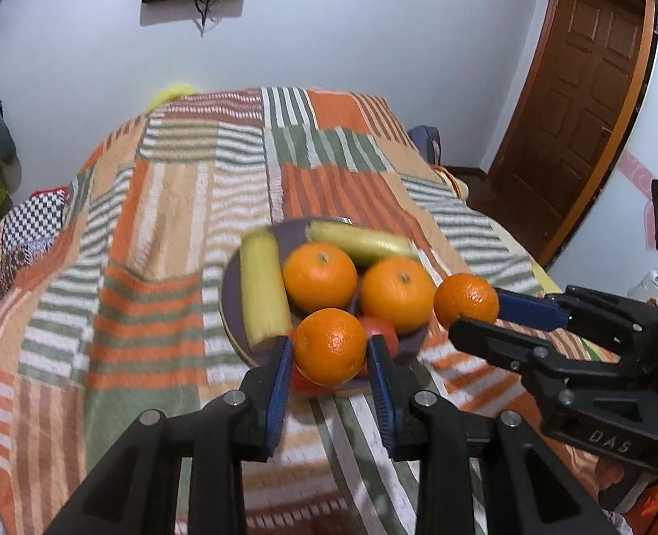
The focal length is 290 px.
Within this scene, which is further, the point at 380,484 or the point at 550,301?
the point at 380,484

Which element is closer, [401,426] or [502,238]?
[401,426]

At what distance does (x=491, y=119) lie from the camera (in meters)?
1.68

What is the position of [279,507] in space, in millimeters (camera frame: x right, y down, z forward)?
(-33, 155, 136)

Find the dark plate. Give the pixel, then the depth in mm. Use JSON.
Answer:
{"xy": [233, 315], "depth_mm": 222}

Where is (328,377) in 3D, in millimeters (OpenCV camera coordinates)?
(0, 44, 111)

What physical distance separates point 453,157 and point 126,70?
6.678 ft

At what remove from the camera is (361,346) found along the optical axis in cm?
11.6

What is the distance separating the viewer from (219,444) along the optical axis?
0.06 metres

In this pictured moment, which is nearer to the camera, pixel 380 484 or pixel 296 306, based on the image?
pixel 380 484

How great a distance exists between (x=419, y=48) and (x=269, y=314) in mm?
1598

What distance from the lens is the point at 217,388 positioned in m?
0.19

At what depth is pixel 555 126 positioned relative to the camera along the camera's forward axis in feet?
4.17

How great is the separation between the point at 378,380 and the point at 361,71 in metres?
1.47

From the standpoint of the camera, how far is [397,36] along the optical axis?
1.05m

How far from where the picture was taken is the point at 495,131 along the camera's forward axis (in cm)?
177.2

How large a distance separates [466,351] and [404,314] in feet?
0.31

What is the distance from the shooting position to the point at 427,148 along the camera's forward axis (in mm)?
1336

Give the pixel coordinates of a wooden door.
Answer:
[579, 108]
